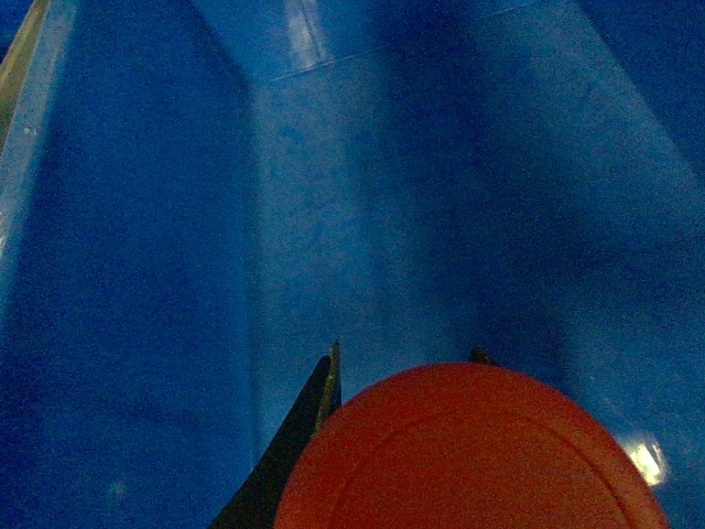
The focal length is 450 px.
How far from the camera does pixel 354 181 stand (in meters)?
0.350

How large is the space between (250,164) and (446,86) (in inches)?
6.98

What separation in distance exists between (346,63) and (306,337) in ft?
0.858

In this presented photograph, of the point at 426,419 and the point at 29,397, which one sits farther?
the point at 29,397

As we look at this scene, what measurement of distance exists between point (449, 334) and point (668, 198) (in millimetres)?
171

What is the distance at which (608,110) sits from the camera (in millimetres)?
330

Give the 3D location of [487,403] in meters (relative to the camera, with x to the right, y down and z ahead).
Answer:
(0.018, 0.019, 0.063)

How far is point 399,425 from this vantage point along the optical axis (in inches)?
2.43

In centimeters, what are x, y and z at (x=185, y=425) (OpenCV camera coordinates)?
(-8.3, 7.2, 20.9)

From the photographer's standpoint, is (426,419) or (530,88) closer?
(426,419)

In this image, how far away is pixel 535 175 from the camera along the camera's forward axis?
320 millimetres

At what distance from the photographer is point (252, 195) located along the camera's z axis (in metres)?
0.360

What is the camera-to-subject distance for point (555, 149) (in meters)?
0.326

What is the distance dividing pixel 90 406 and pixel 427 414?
0.146 m

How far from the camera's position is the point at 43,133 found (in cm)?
17.4

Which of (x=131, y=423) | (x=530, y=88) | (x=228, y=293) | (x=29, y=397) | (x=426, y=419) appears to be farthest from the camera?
(x=530, y=88)

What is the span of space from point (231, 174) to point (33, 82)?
0.526ft

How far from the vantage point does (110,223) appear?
0.195 metres

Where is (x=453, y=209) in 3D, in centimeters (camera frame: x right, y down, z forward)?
(6.7, -4.6, 32.2)

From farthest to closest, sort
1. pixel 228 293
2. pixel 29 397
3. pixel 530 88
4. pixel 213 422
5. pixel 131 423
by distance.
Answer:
pixel 530 88 → pixel 228 293 → pixel 213 422 → pixel 131 423 → pixel 29 397

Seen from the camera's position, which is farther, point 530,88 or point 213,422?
point 530,88

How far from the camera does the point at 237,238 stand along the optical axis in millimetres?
327

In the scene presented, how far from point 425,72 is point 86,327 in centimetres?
33.1
